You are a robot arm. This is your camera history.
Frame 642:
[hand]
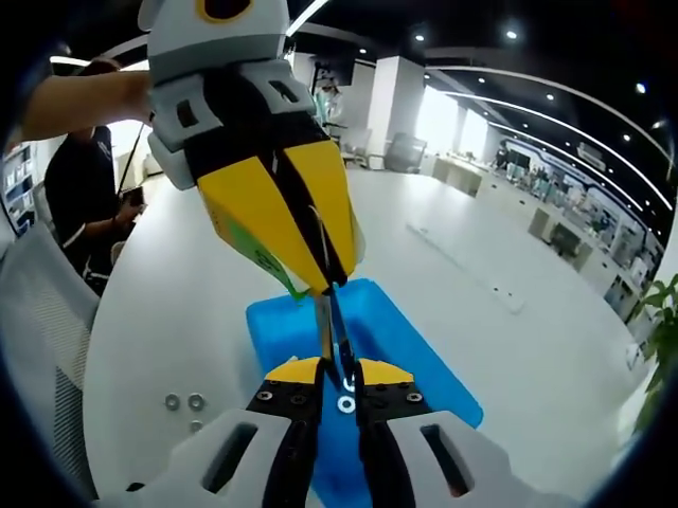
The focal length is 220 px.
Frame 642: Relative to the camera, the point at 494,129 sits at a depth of 3932 millimeters.
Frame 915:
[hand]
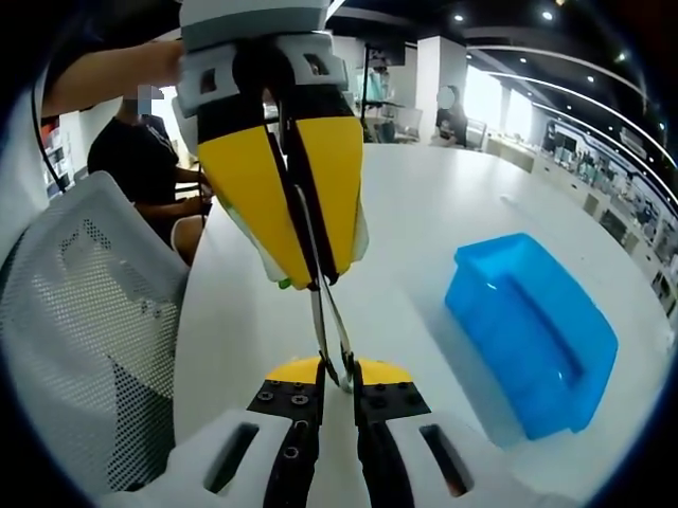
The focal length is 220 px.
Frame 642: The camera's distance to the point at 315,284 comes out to 68 millimeters.
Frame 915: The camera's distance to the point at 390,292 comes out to 191 millimeters.
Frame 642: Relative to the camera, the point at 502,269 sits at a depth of 384 millimeters.
